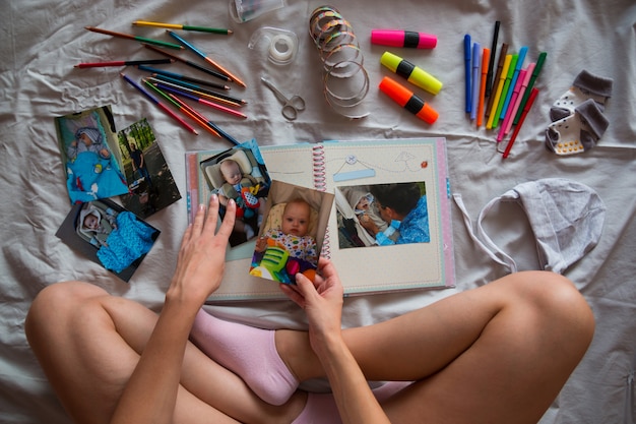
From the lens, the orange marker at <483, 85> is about 116.6 centimeters away.
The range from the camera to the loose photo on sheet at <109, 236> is 116.5 centimeters.
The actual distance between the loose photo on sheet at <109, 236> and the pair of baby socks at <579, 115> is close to 79.4 centimeters.
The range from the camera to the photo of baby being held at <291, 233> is 110.3 centimeters.
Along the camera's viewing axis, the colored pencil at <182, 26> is 115.9 centimeters out.
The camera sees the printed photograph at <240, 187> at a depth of 113.0 centimeters.
